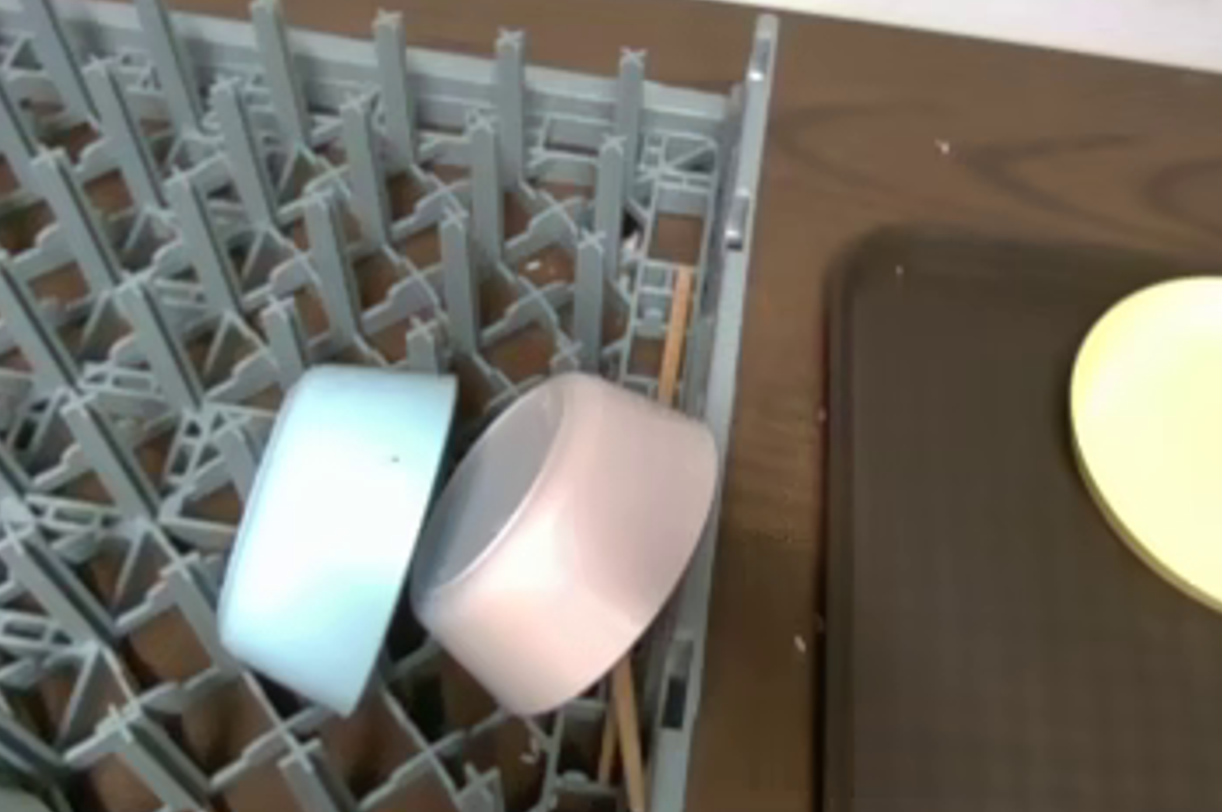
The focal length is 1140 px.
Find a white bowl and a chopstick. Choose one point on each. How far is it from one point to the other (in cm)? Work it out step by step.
White bowl: pixel (355, 453), depth ≈ 33.0 cm
Chopstick: pixel (635, 792), depth ≈ 33.2 cm
Gap in the image plane ≈ 12.8 cm
Depth gap = 33.2 - 33.0 = 0.2 cm
Distance = √(gap in the image plane² + depth gap²) = √(12.8² + 0.2²) = 12.8 cm
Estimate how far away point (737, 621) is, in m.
0.46
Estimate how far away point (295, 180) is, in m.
0.54
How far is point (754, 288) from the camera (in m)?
0.55
